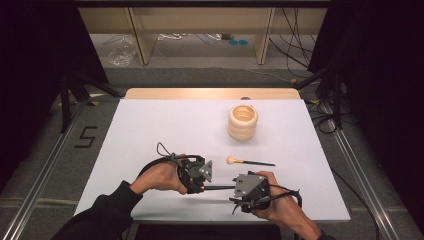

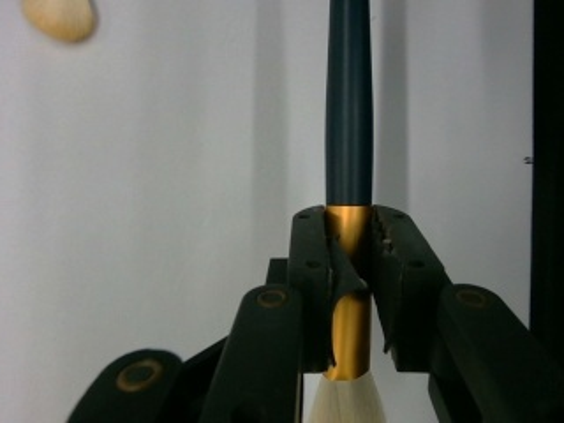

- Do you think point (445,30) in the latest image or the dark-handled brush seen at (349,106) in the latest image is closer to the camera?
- the dark-handled brush seen at (349,106) in the latest image
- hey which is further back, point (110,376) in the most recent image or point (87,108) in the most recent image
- point (87,108) in the most recent image
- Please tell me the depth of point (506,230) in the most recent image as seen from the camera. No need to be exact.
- 15 cm
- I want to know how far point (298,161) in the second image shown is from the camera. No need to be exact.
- 16 cm
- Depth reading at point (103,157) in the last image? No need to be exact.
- 18 cm
